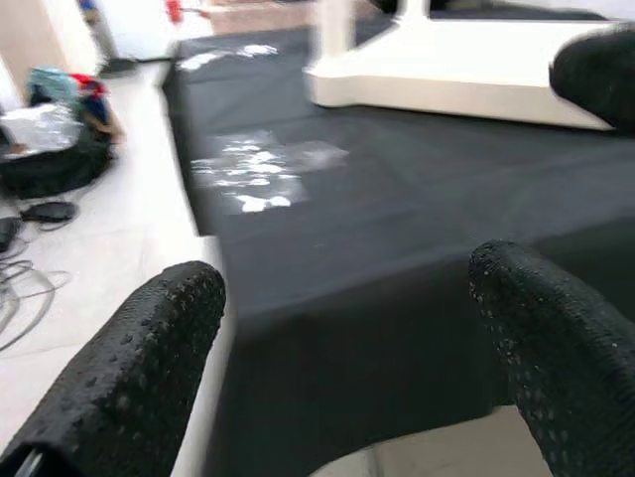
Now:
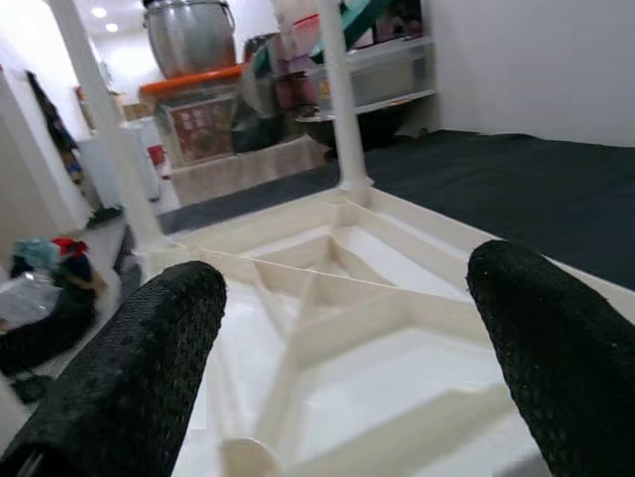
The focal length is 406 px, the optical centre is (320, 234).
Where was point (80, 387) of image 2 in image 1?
on the gripper
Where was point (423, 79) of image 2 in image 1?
out of view
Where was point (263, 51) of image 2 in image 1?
out of view
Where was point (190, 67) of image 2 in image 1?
out of view
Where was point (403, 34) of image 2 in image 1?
out of view
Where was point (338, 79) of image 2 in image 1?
out of view
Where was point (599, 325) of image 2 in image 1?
on the gripper
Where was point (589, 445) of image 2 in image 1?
on the gripper
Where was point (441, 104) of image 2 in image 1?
out of view
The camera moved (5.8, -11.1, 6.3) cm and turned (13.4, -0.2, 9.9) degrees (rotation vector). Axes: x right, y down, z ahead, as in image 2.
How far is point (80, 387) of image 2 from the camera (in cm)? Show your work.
Match in image 1: it moves with the camera, so can't triangulate
Depth ~ 5.8 cm
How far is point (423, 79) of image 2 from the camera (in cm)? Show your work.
Match in image 1: out of view, so can't triangulate
Depth ~ 110.0 cm
